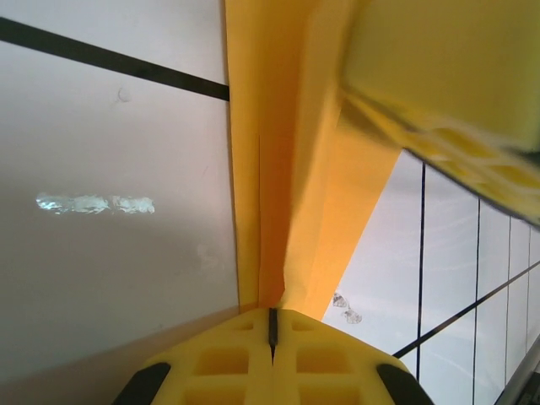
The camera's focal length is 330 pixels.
- Could you estimate how far pixel <353, 273> is from the camera, in centimetres? Number only.
= 13.0
- Give me the depth of pixel <235, 317>. Give it in centimetres. Number only.
= 8.4
- please estimate depth for pixel <383, 225>
Give it in centimetres. Number only.
= 14.5
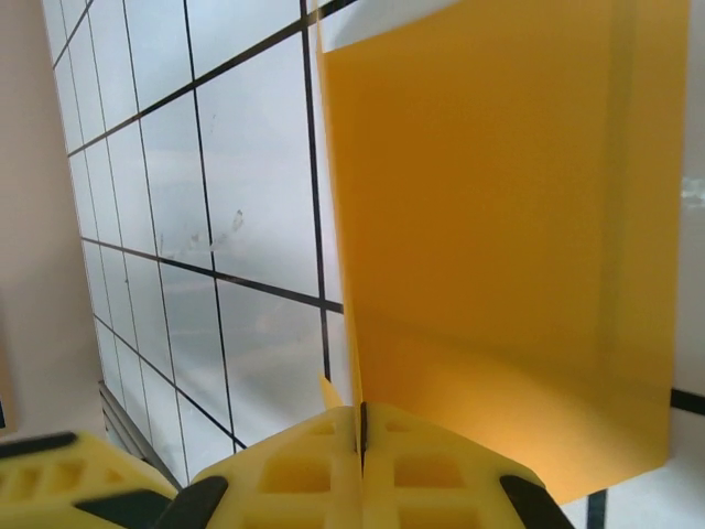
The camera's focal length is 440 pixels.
- Could you estimate how far pixel <590, 161> is from the camera, in centimetres? Number only.
= 8.7
- Give me the depth of pixel <483, 387>. Give it in centimetres. Number only.
= 11.4
- please estimate depth for pixel <285, 288>
Give it in centimetres. Number only.
= 18.5
